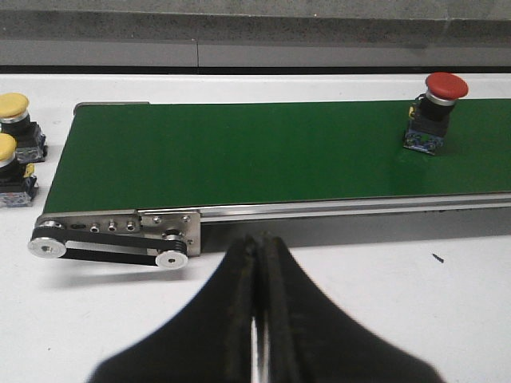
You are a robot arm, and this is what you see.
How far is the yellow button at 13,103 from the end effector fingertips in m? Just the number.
0.406
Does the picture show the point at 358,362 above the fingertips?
no
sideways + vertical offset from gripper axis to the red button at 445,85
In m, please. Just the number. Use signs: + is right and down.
(0.184, -0.019)
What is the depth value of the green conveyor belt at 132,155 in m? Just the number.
0.380
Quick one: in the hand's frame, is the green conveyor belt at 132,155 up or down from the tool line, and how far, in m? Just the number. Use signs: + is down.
0.044
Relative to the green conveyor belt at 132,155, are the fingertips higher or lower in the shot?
lower
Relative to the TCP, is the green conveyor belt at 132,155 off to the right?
no
